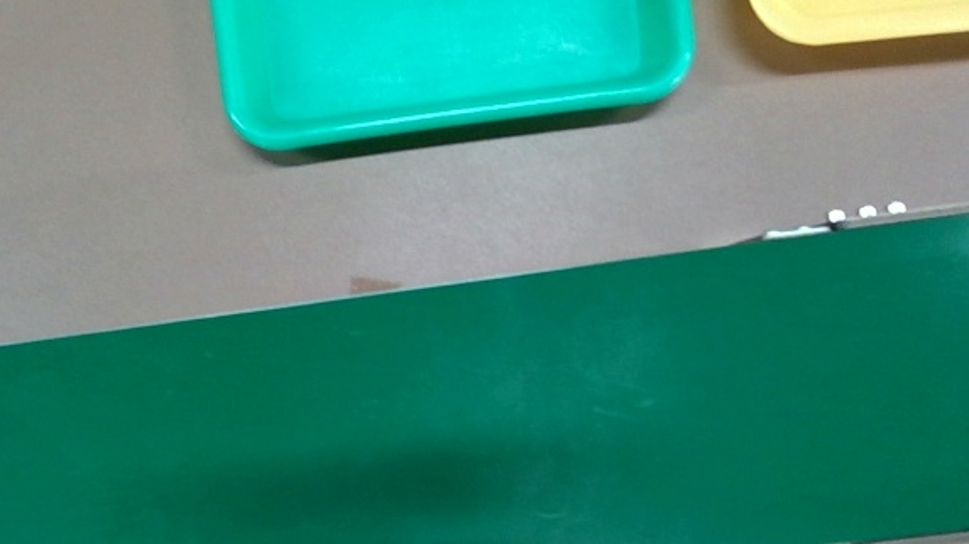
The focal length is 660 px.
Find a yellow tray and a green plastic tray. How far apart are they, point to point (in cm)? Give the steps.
Yellow tray: at (810, 2), depth ≈ 36.0 cm
Green plastic tray: at (340, 49), depth ≈ 37.1 cm
Difference in the image plane ≈ 26.4 cm
Depth difference = 37.1 - 36.0 = 1.1 cm
Straight-line distance = sqrt(difference in the image plane^2 + depth difference^2) = sqrt(26.4^2 + 1.1^2) = 26.4 cm
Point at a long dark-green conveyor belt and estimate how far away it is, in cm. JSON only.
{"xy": [768, 396], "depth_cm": 30.9}
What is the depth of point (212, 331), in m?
0.316
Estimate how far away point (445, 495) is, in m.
0.317
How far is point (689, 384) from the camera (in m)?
0.310
